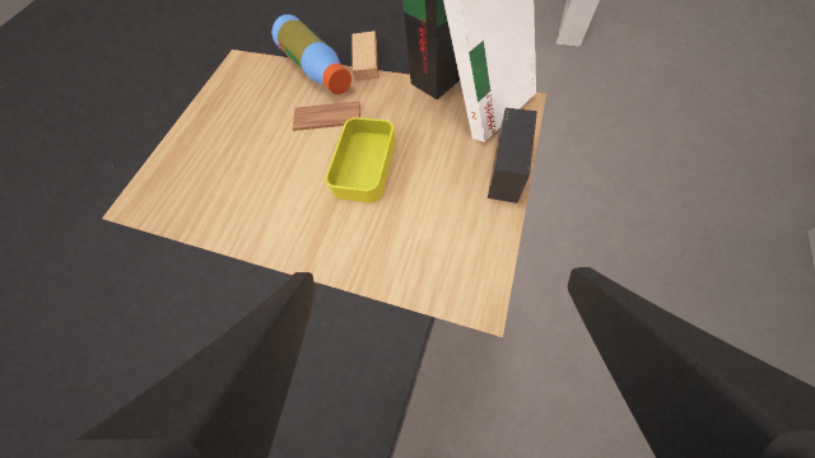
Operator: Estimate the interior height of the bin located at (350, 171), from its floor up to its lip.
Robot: around 2.0 cm
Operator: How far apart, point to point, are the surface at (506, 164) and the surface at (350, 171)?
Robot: around 15.5 cm
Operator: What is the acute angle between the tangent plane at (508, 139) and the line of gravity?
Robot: around 89°
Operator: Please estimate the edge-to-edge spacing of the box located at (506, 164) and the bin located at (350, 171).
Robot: around 10.1 cm
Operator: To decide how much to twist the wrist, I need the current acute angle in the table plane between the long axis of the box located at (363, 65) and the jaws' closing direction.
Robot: around 86°
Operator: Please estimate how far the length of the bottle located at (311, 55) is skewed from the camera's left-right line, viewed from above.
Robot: around 52°
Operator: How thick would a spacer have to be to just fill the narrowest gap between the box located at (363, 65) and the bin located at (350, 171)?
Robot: around 8.1 cm
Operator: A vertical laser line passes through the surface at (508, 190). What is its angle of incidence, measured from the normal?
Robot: around 90°
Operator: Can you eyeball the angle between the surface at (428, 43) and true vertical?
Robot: around 0°
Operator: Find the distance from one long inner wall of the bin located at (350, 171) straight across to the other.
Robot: around 4.9 cm
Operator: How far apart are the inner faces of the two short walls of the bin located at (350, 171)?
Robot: around 8.3 cm
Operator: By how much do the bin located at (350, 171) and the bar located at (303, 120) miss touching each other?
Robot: around 1.1 cm
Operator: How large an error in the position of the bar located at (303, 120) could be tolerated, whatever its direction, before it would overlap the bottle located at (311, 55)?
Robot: around 1.0 cm
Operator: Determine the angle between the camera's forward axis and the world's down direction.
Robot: around 26°
